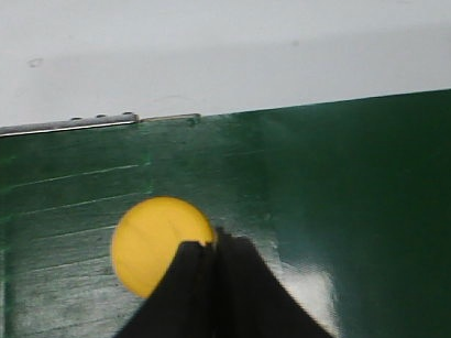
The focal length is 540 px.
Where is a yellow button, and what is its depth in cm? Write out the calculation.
Position in the image: (149, 233)
Opposite edges: (116, 272), (193, 206)
Size in pixels = √((193 - 116)² + (272 - 206)²) = 101 px
Physical size ≈ 3.6 cm
Distance from the camera = focal length × physical size / size in pixels = 540 × 3.6 / 101 = 19.2 cm
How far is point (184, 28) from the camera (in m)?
0.385
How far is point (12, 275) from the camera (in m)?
0.268
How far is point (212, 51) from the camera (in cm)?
38.0
